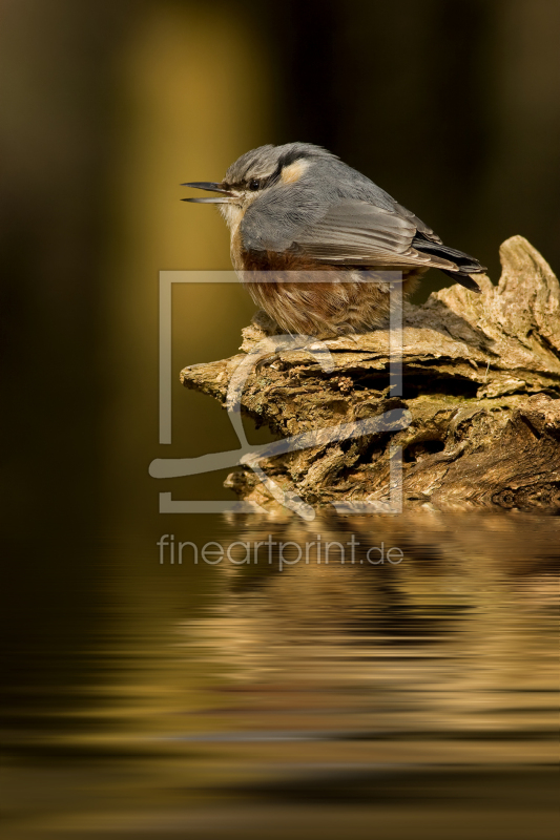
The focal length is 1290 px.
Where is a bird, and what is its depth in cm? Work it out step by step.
Pixel: (324, 240)
Endpoints: (183, 184), (477, 291)
Size in the image = √((477 − 183)² + (291 − 184)²) = 313 px
Real size ≈ 12.8 cm
Distance from the camera = focal length × real size ÷ size in the image = 1290 × 12.8 ÷ 313 = 52.8 cm
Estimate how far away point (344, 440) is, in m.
0.510
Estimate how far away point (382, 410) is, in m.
0.511
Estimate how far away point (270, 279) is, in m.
0.526
